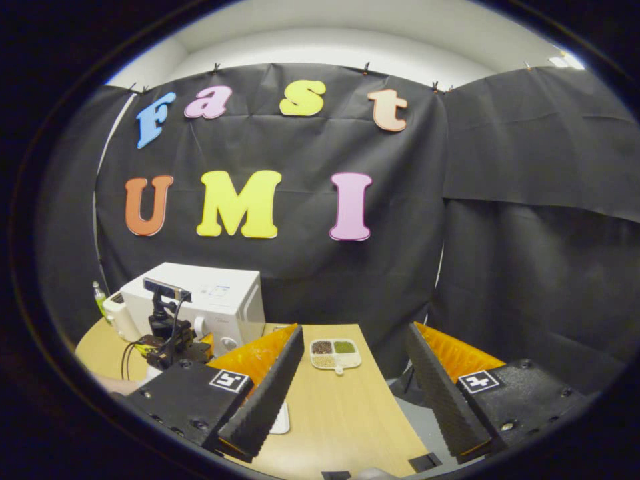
Give me the depth of the spot at pixel [410, 167]. Measure in millimeters.
809 mm.
What distance is there between the spot at pixel [331, 178] and the microwave oven @ [213, 304]? Measure in millimeters.
657 mm.
Depth estimate for the spot at pixel [388, 329], please. Measure in millimeters.
938 mm.
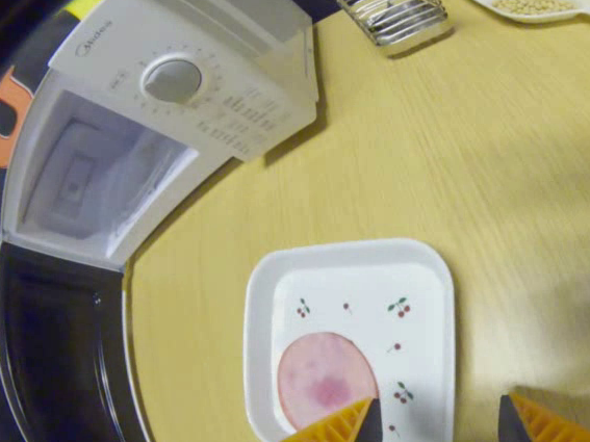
Give me the depth of the white square plate @ [384, 296]. Measure in millimeters.
179 mm.
What distance is there between the white square plate @ [384, 296] and the spot at pixel [573, 139]? Measure in millimeters.
155 mm.
Depth estimate for the spot at pixel [248, 68], please. Measure in millimeters.
212 mm.
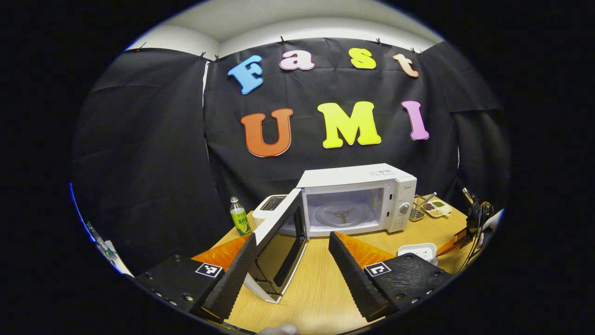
Give me the depth of the spot at pixel [319, 82]. Measure in millimeters.
712 mm.
What distance is there between the white microwave oven @ [355, 197] and the spot at pixel [222, 156]? Measure in millimeters.
736 mm.
Depth estimate for the spot at pixel [314, 164], please. Measure in millimeters.
778 mm.
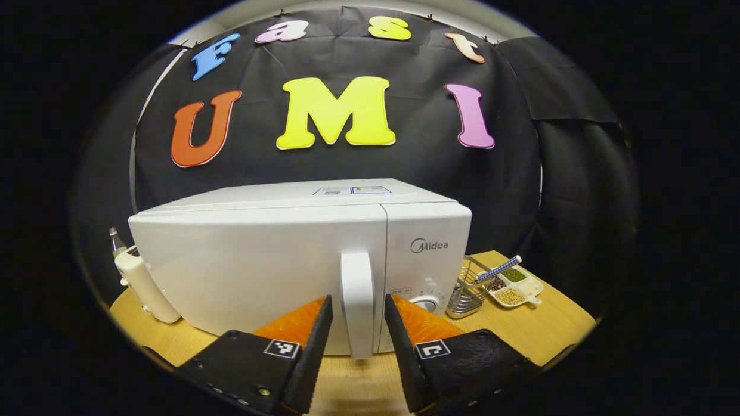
Give me the depth of the spot at pixel [473, 250]. Measure in millimeters.
600 mm.
What distance is there between the boxy microwave oven @ [294, 264] and the spot at pixel [372, 176]? Measure in millimeters.
420 mm.
Depth estimate for the spot at pixel [455, 89], please. Measure in millimeters.
495 mm.
